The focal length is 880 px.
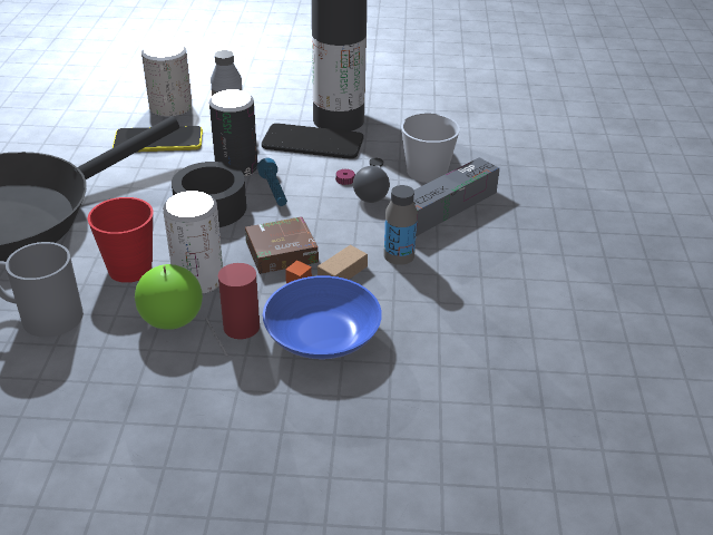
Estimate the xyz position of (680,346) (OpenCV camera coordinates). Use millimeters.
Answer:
(396, 96, 1079)

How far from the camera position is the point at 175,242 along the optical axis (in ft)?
3.57

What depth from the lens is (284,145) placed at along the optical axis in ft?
4.68

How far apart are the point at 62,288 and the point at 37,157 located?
0.36 m

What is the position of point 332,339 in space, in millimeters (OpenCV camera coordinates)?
(-29, 87, 1073)

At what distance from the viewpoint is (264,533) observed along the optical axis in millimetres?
860

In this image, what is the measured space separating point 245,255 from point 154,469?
372 mm

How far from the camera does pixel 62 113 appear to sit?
4.970 ft

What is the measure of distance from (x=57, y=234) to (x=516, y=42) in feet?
3.32

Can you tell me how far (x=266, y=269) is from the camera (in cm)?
117.5

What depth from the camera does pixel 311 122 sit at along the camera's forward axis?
4.937 feet

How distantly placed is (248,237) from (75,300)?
246 mm

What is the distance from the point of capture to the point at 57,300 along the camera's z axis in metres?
1.05

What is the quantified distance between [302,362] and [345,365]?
5.2cm

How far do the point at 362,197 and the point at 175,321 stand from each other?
1.206ft

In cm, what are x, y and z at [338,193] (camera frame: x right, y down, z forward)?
(-2.8, -11.2, 133.3)

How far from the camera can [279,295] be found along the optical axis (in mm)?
1097

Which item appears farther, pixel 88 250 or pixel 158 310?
pixel 88 250

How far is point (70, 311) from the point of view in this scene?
3.515 feet
